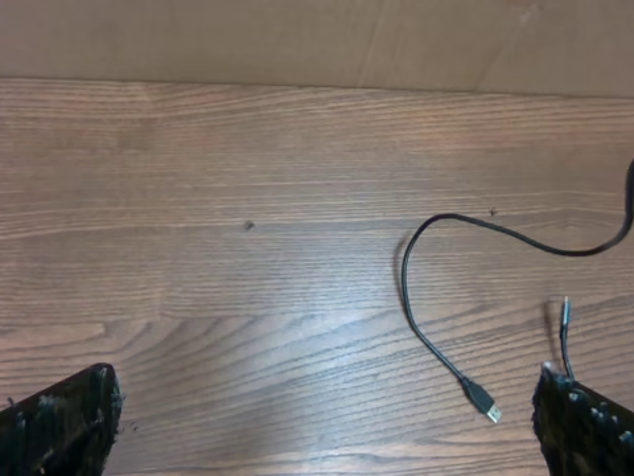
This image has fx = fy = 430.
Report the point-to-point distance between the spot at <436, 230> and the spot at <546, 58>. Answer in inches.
9.2 inches.
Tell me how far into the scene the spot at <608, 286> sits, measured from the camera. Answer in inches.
17.9 inches.
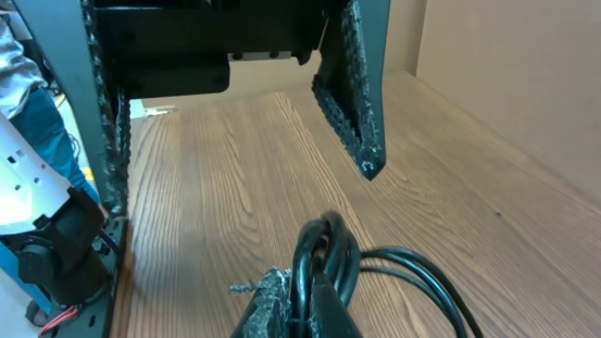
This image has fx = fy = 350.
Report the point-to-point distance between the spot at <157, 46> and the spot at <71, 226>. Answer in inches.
12.5 inches.
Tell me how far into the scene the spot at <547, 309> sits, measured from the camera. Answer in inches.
16.8 inches.
